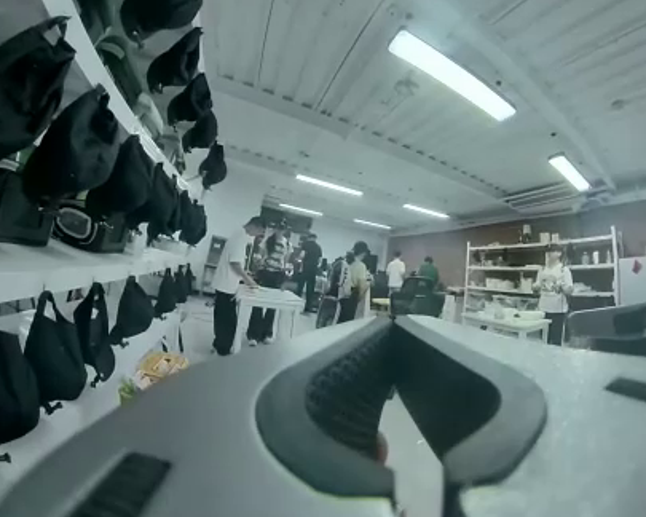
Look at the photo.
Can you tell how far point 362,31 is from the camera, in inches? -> roughly 50.9 inches
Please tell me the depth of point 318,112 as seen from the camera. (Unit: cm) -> roughly 252.5 centimetres
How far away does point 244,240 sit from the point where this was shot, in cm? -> roughly 262.1 centimetres
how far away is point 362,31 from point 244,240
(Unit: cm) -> roughly 226.6 centimetres
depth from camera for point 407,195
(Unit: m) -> roughly 4.850 metres
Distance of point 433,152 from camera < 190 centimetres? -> no
